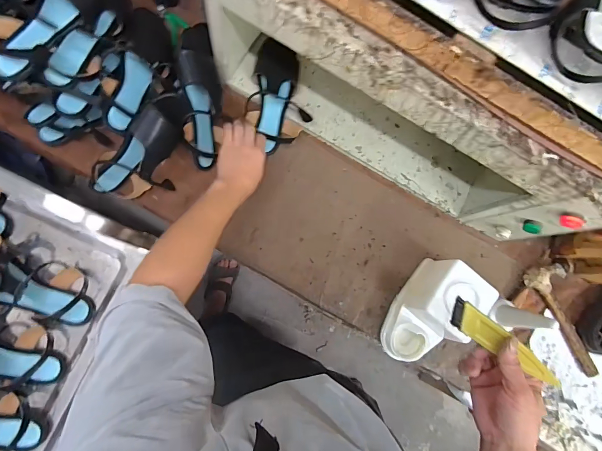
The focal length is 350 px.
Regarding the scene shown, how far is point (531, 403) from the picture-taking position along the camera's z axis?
0.378m

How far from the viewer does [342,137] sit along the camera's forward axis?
2.369 feet

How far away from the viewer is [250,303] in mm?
1317

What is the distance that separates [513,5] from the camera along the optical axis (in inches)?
16.16

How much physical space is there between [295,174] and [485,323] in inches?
16.85

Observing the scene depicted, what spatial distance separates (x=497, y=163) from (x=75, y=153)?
0.725 m

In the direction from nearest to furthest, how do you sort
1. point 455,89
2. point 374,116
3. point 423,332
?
point 455,89
point 423,332
point 374,116

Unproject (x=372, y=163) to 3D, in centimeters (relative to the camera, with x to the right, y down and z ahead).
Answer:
(14.7, -12.8, 72.5)

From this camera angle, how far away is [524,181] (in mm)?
522

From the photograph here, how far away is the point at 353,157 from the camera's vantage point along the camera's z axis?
726 millimetres

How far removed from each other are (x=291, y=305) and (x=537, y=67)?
107.4 centimetres

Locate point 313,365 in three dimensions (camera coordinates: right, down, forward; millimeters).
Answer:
(25, 297, 735)

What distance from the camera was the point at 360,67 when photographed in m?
0.476

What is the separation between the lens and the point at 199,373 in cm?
31.4

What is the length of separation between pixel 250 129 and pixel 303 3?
214 millimetres

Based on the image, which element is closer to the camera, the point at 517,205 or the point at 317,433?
the point at 317,433

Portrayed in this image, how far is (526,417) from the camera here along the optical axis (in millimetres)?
377

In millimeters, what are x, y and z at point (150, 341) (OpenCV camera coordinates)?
(-141, 109, 321)

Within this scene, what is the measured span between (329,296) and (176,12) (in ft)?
2.203

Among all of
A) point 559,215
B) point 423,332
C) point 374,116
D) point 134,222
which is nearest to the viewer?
point 559,215

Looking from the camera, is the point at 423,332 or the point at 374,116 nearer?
the point at 423,332

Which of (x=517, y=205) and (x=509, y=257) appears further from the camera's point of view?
(x=509, y=257)

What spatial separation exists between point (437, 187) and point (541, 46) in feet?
1.134
